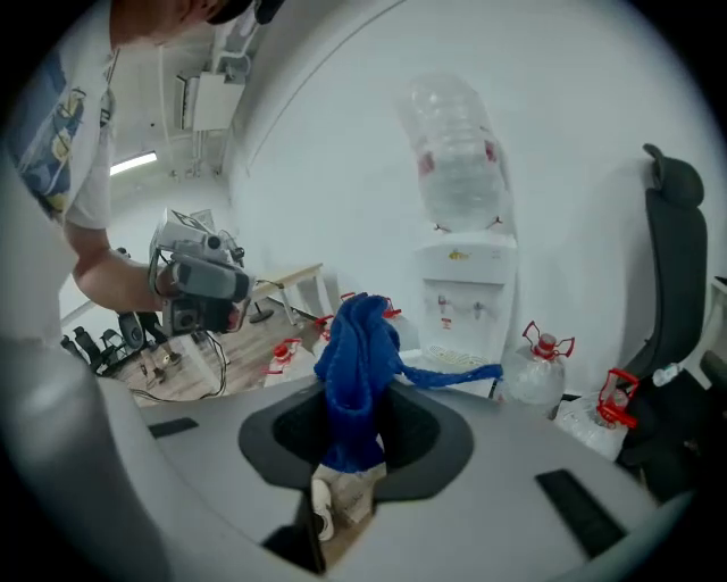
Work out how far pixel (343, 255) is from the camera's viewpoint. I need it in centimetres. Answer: Approx. 117.2 cm.
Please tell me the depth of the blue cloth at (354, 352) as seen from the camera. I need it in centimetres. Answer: Approx. 9.8 cm.
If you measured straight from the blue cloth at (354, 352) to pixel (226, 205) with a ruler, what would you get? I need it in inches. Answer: Approx. 180.3 in.
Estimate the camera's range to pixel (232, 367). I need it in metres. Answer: Approx. 1.387 m.
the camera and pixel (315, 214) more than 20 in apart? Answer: Yep.
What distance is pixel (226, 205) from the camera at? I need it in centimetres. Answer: Approx. 296.7 cm.
